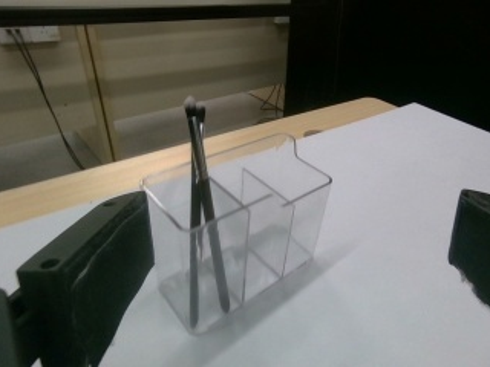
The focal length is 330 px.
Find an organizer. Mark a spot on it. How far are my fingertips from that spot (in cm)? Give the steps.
Where the fingertips would meet: at (297, 202), depth ≈ 11.2 cm
Organizer: at (262, 173), depth ≈ 27.8 cm
Forward = object depth - fingertip depth = 27.8 - 11.2 = 16.6 cm
Right of the fingertips ≈ -1.3 cm
Down from the fingertips ≈ -1.4 cm
Total distance = sqrt(forward^2 + right^2 + down^2) = sqrt(16.6^2 + (-1.3)^2 + (-1.4)^2) = 16.7 cm
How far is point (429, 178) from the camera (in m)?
0.432
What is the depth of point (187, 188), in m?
0.231
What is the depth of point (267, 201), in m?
0.204
